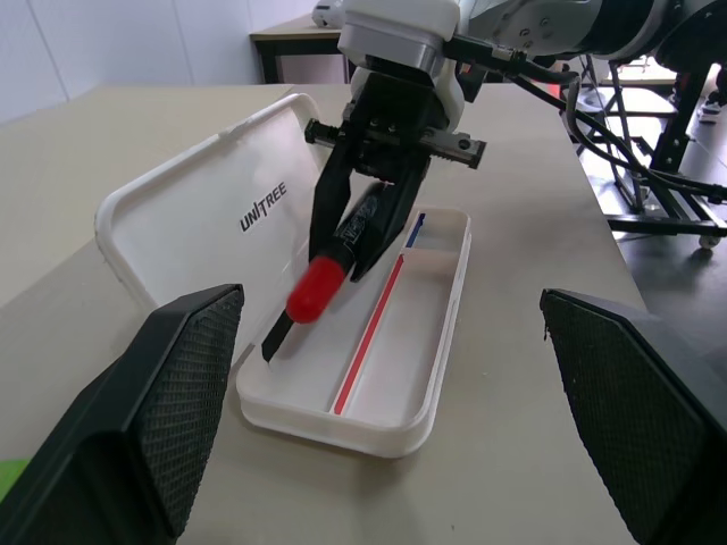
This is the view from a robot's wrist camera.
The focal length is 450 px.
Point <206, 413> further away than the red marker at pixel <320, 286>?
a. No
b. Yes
a
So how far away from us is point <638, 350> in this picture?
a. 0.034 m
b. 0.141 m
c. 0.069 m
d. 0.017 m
c
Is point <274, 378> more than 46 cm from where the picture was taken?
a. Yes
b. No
b
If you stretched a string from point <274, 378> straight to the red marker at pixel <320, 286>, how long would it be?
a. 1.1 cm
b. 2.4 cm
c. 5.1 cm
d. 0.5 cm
c
